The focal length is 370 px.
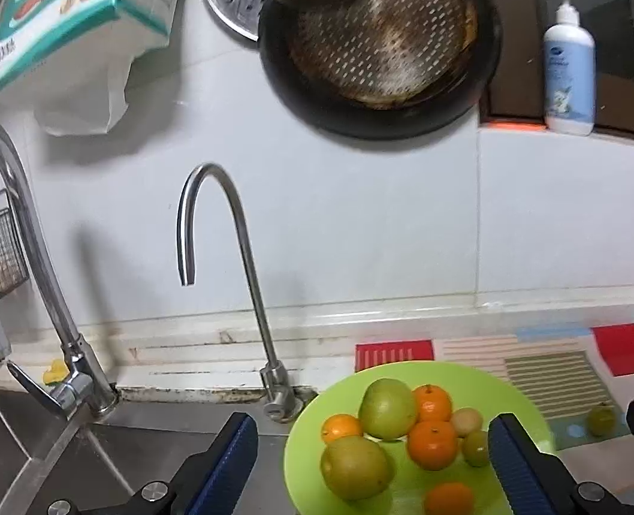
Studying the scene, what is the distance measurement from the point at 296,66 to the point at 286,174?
115 millimetres

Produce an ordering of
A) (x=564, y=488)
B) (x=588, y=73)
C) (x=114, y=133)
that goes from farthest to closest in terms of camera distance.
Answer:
(x=114, y=133)
(x=588, y=73)
(x=564, y=488)

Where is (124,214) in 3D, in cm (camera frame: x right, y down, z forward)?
(-24.2, -6.2, 41.7)

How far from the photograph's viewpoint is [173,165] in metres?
0.388

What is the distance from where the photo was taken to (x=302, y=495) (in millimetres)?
220

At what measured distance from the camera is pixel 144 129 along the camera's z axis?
0.376 meters

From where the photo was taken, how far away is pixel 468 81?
286 mm

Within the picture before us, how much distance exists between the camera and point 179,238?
7.47 inches

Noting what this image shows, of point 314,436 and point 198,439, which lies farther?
point 198,439

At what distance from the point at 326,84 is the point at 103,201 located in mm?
308

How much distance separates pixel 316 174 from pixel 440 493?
0.308m

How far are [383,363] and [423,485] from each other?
157mm

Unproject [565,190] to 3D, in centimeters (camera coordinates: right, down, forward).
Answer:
(26.4, -8.5, 33.1)

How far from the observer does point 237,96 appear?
1.157ft

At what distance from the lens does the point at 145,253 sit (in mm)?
432

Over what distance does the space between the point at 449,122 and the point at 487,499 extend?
12.92 inches

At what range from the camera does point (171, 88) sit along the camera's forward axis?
356 millimetres

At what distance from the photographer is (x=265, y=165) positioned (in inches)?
14.77

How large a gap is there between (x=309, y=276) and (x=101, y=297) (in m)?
0.312

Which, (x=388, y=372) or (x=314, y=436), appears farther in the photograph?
(x=388, y=372)

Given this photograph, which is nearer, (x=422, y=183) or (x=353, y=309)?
(x=422, y=183)

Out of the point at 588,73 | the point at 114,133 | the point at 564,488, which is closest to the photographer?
the point at 564,488

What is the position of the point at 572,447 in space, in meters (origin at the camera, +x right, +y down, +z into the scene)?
(0.213, 0.154, 0.223)
